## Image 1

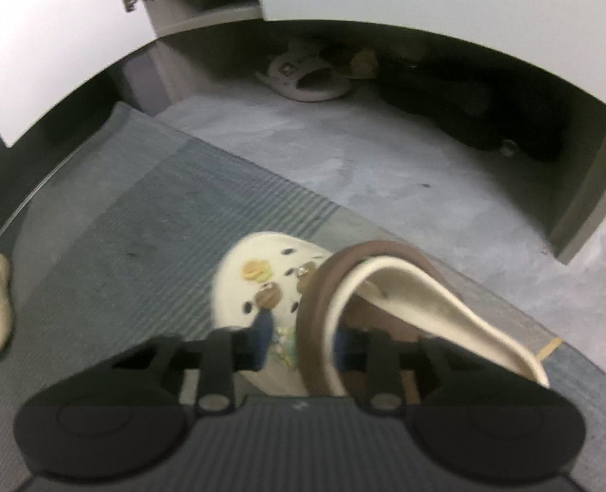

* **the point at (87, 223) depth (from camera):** 39 cm
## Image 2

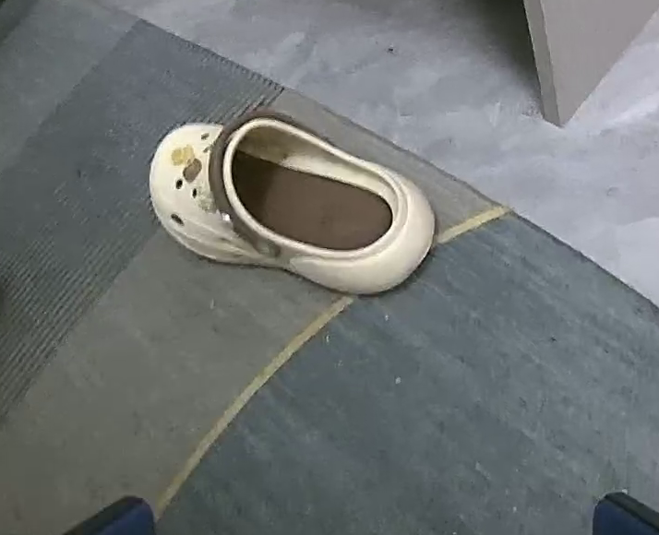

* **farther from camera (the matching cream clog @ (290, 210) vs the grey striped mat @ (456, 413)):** The matching cream clog
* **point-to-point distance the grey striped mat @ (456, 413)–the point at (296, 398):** 12 cm
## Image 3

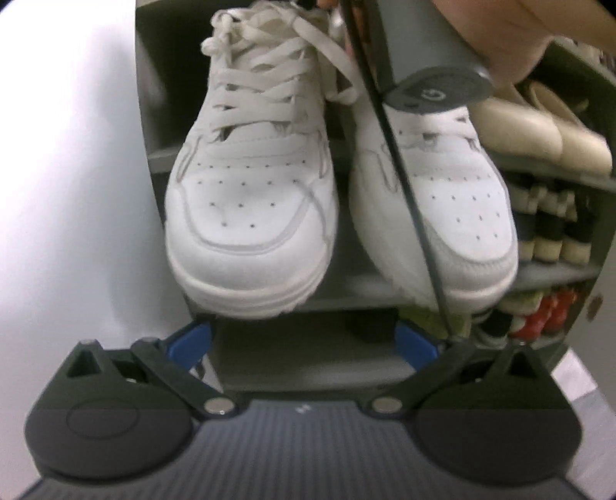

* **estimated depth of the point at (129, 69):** 18 cm
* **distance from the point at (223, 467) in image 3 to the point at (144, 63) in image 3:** 31 cm
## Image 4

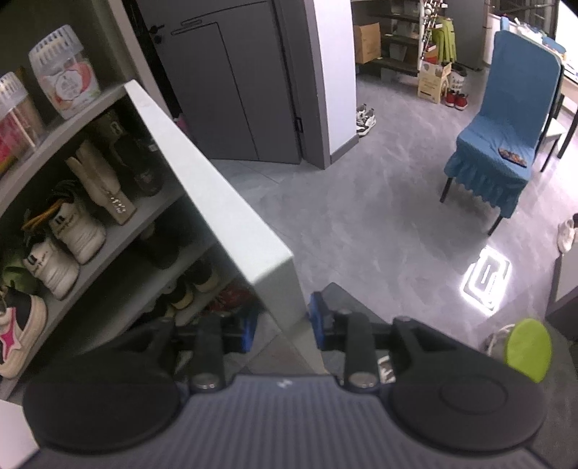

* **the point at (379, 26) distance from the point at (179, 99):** 190 cm
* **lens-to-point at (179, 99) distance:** 134 cm
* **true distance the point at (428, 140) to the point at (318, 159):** 82 cm
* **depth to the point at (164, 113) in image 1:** 58 cm
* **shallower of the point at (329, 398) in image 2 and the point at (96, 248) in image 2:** The point at (329, 398) in image 2
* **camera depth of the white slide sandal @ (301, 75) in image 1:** 48 cm
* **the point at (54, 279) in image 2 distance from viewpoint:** 66 cm
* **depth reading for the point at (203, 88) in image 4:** 124 cm
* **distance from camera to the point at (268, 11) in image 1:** 29 cm
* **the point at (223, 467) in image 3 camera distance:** 4 cm
